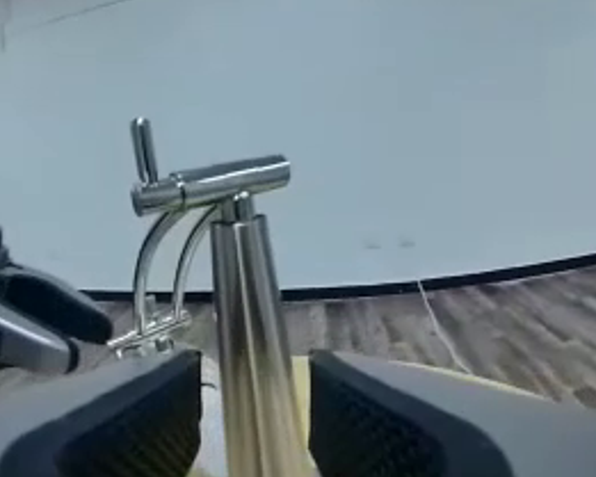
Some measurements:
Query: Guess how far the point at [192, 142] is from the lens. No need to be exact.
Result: 208 cm, roughly.
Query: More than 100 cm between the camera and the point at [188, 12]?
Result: Yep
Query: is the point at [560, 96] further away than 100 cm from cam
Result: Yep
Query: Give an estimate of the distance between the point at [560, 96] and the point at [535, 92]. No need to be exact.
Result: ~20 cm
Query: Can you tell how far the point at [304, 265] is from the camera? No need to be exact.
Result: Depth: 224 cm.
